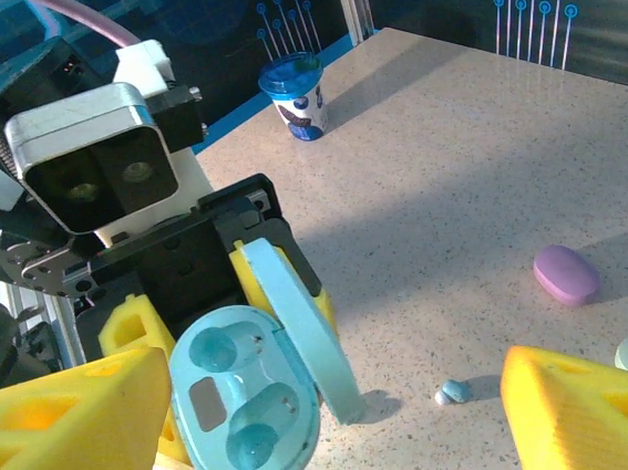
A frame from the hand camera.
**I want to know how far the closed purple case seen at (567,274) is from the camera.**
About 0.386m

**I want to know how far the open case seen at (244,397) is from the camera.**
About 0.129m

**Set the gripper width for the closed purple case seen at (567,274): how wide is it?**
About 0.057m

